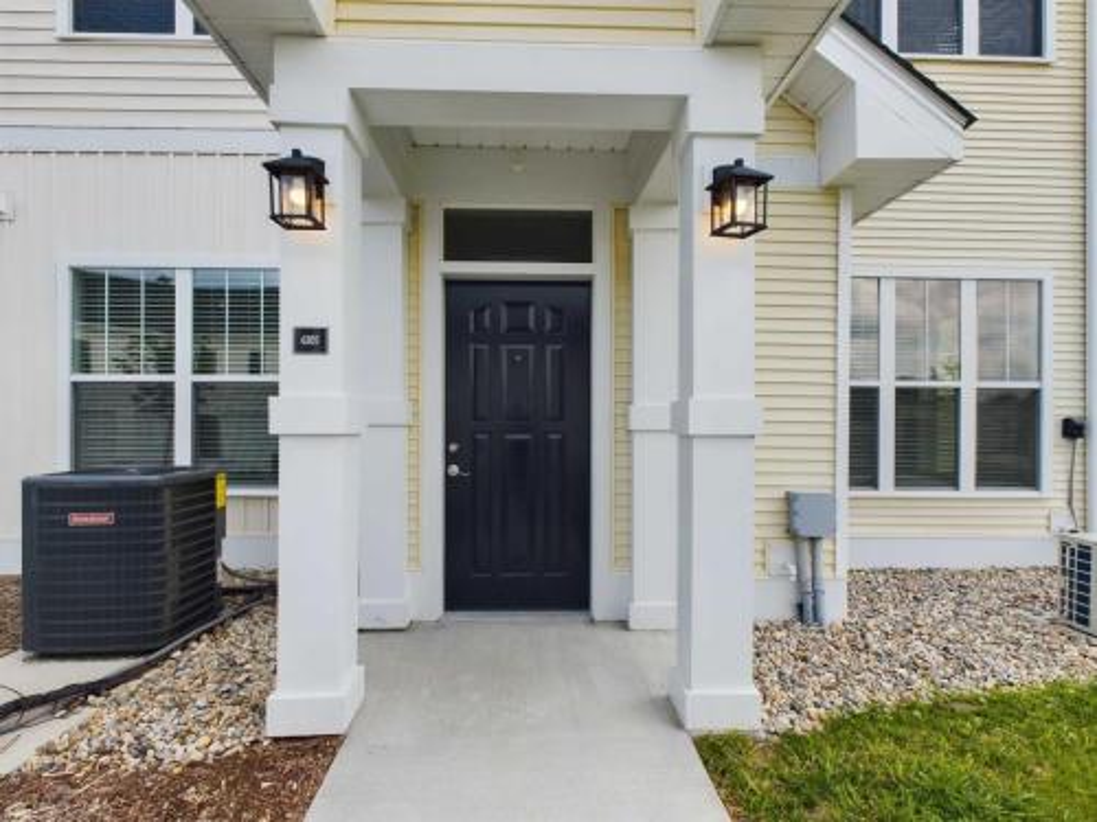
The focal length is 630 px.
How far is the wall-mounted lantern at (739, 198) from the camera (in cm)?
240.4
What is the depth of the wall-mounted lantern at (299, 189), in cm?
233.4
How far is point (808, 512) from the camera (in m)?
3.74
